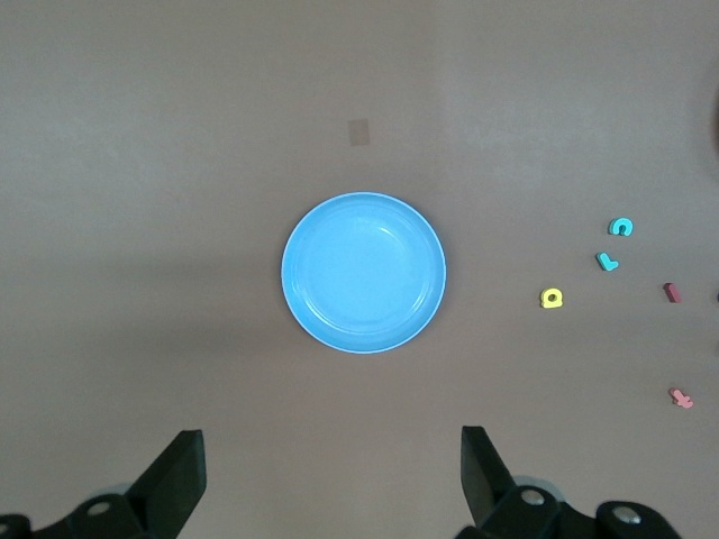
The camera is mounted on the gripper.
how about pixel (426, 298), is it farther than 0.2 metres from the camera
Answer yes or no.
yes
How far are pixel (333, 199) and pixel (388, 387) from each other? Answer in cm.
I'd say 25.6 centimetres.
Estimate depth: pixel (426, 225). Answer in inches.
It's 20.3 inches away.
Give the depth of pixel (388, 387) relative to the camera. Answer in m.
I'd estimate 0.575 metres.
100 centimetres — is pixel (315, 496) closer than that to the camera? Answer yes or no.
yes
